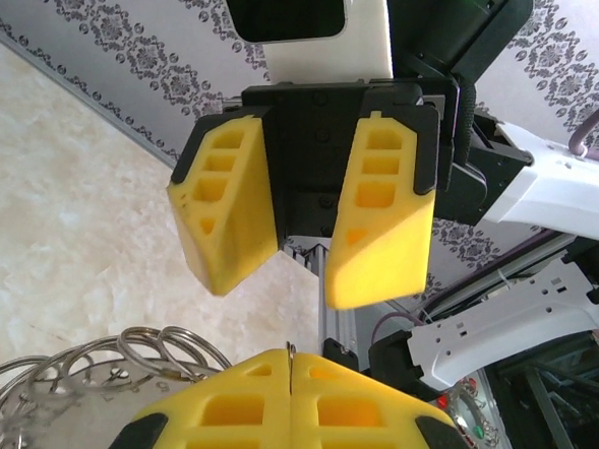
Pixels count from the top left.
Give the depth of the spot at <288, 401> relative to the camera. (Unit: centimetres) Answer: 6.9 centimetres
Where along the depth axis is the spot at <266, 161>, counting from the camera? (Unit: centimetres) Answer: 15.1 centimetres
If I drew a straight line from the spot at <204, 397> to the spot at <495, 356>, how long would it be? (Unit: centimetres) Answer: 44.6 centimetres
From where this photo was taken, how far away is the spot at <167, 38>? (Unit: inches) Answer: 22.4 inches
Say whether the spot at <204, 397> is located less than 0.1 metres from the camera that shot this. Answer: Yes
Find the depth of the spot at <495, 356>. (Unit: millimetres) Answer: 436 millimetres
